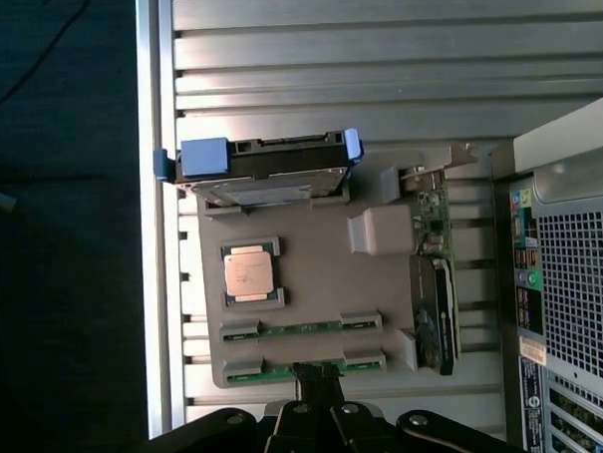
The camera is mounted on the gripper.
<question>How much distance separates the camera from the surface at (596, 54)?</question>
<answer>0.387m</answer>
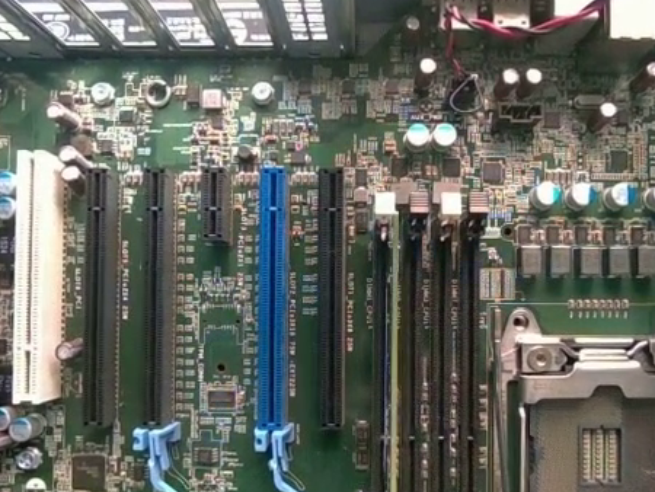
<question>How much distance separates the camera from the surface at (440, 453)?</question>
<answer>0.196m</answer>
